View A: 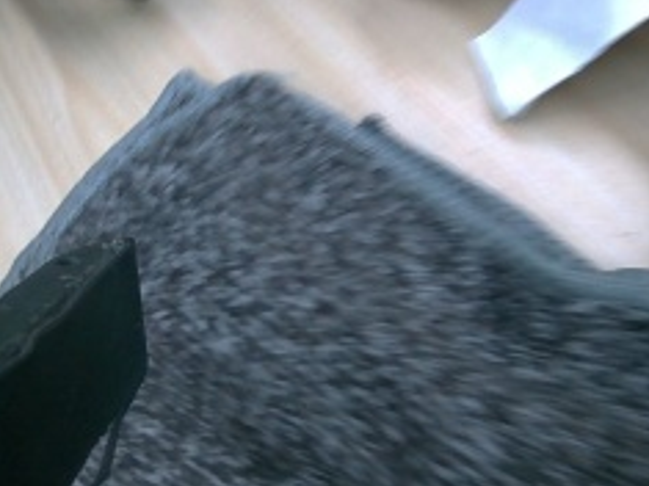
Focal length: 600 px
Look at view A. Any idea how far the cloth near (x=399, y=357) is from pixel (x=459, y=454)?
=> Around 0.024m.
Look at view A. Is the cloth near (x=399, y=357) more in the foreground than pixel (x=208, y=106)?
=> yes
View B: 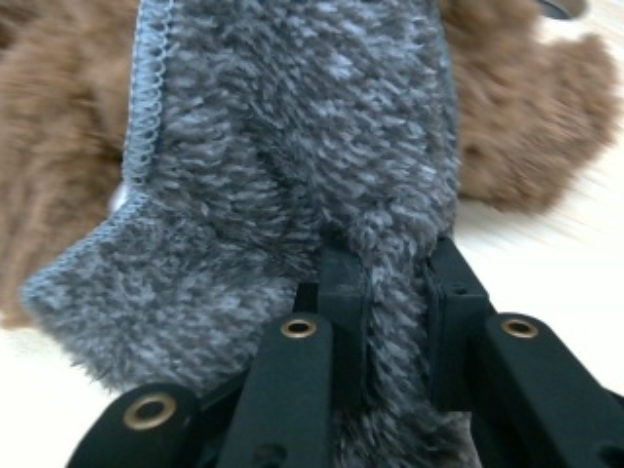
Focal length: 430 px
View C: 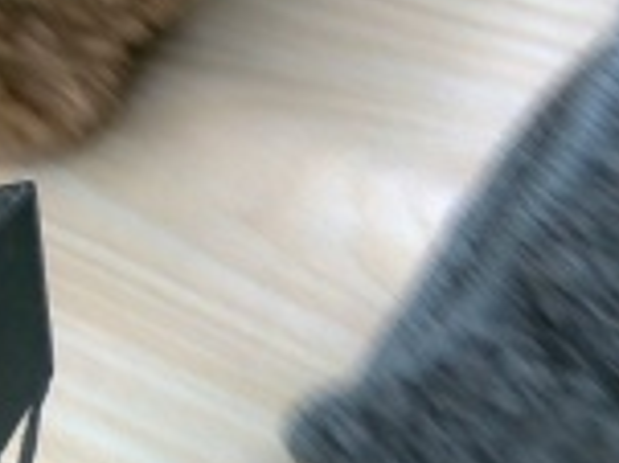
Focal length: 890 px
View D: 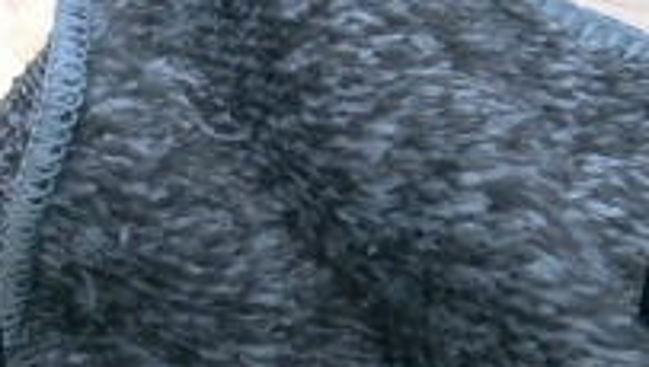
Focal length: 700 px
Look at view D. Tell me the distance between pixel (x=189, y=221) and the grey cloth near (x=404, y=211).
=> approx 0.028m
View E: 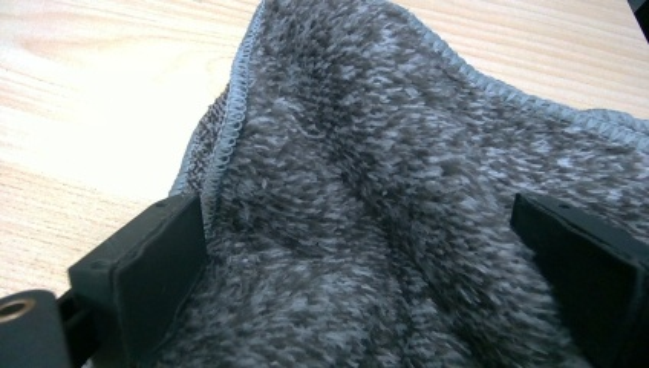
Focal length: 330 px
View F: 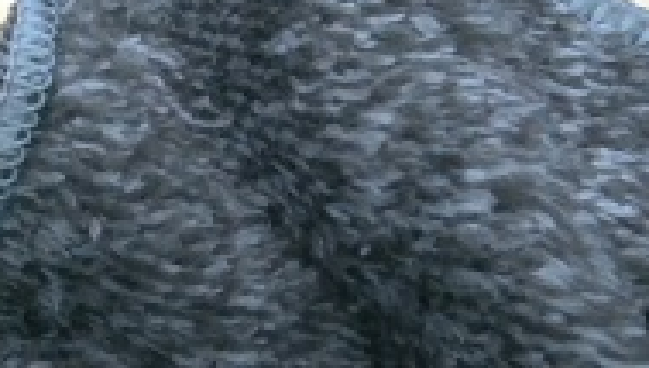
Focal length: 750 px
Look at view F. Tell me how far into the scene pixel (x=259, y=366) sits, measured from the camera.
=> About 0.086m.
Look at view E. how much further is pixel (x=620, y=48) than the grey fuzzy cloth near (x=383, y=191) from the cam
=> The gap is 0.102m.
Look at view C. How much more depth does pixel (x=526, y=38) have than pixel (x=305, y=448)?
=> Pixel (x=526, y=38) sits 0.039m further back.
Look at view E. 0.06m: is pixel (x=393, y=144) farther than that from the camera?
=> yes
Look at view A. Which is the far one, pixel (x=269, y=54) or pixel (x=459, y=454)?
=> Pixel (x=269, y=54).
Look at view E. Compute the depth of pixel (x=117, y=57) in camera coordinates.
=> I'd say 0.141m.
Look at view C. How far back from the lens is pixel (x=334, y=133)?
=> Looks like 0.187m.
